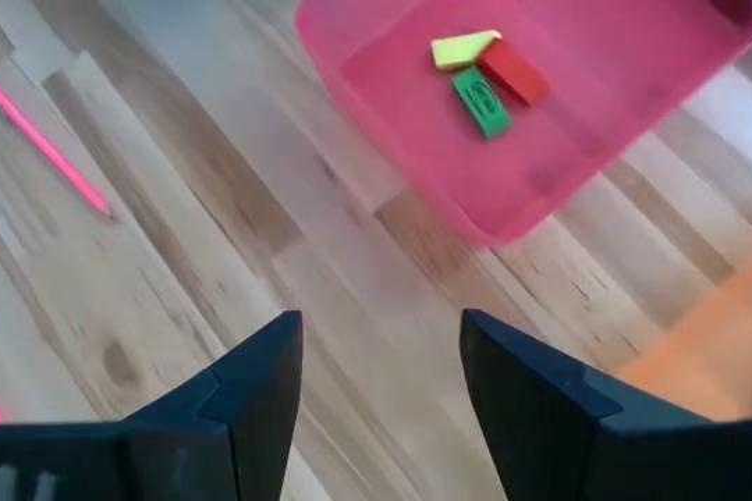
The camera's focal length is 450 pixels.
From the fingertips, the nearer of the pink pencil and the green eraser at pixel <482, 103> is the green eraser.
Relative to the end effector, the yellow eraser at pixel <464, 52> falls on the right.
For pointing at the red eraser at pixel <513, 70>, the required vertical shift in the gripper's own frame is up.
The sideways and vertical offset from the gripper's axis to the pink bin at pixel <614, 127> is 17.1 cm to the right and 2.8 cm up.
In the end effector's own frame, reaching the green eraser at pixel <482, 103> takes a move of 8.3 cm to the right, 4.2 cm up and 22.4 cm forward.
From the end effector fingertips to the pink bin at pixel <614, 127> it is 27.6 cm.
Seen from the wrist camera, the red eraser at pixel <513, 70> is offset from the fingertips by 10.3 cm to the right.
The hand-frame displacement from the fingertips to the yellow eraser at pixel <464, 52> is 7.3 cm to the right, 7.5 cm up and 24.4 cm forward.
